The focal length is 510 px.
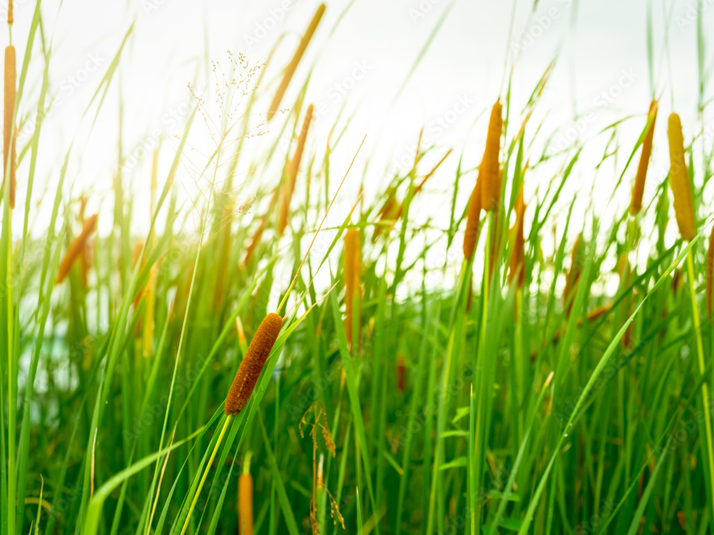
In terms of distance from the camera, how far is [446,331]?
4.88 ft

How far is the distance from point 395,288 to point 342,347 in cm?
35

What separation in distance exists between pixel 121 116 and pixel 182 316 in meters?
0.53

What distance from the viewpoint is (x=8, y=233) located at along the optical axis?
2.33 feet

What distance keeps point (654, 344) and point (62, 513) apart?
5.48 feet

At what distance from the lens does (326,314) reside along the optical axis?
1313 mm

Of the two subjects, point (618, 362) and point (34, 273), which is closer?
point (618, 362)

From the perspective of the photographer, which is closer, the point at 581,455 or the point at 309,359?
the point at 309,359

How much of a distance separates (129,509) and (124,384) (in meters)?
0.36

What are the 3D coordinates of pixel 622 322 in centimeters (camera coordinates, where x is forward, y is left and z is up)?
(132, -70, -14)

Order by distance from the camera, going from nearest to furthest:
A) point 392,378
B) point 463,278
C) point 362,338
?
point 463,278
point 362,338
point 392,378

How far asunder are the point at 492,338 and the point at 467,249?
0.59 ft

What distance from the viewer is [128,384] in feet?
3.85

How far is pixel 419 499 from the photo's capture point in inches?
66.8

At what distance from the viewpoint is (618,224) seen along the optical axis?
1.25 meters

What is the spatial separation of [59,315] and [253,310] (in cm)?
96

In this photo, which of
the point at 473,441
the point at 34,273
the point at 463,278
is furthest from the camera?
the point at 34,273

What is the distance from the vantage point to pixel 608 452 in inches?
57.0

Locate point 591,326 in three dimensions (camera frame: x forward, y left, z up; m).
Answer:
(1.68, -0.79, -0.20)

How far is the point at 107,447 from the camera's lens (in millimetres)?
1336

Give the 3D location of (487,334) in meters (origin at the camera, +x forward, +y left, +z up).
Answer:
(0.92, -0.24, -0.12)

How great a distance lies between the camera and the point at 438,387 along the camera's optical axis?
1216 millimetres

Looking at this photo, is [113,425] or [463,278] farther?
[113,425]
